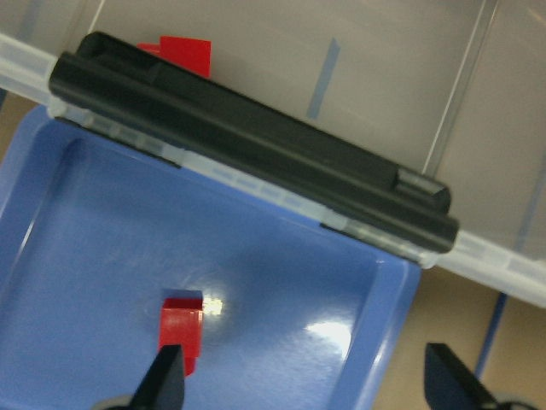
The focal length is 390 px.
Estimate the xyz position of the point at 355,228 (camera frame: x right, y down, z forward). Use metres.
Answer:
(0.036, 0.011, 0.179)

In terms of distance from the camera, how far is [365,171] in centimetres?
17.7

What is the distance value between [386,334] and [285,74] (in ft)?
0.776

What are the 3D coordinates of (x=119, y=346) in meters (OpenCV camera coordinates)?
(-0.125, 0.113, 0.314)

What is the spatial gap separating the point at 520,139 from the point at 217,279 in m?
0.321

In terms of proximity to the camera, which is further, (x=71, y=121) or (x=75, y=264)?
(x=75, y=264)

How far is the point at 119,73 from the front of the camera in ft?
0.504

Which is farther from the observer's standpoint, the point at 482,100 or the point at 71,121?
the point at 482,100

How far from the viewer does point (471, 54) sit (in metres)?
0.374

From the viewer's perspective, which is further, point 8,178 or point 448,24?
point 448,24

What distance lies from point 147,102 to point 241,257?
19.8cm

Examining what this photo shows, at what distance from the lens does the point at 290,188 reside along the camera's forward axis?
166 millimetres

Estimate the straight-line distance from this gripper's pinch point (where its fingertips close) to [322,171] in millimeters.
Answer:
73

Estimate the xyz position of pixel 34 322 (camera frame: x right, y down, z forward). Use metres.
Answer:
(-0.185, 0.090, 0.300)

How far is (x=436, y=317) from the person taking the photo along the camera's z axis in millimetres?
369

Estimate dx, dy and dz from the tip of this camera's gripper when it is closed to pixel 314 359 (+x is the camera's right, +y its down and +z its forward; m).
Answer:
(0.021, 0.077, 0.186)

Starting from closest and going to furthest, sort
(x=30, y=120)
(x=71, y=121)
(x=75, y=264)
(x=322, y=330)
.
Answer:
(x=71, y=121) → (x=30, y=120) → (x=75, y=264) → (x=322, y=330)

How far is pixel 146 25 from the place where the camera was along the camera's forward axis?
314mm

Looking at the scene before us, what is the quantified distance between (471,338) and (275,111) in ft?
1.060

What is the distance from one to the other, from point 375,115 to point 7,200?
0.298 meters

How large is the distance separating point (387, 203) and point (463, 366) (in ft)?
0.233

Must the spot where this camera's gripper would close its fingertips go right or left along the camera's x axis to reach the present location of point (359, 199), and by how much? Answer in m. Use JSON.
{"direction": "right", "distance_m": 0.024}

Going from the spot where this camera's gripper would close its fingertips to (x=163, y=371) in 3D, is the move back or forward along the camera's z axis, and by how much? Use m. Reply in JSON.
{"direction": "back", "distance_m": 0.037}

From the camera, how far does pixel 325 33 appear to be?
13.55 inches

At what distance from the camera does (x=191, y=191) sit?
1.059 ft

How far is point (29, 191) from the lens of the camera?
0.287 metres

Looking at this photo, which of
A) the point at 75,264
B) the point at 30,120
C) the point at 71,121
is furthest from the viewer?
the point at 75,264
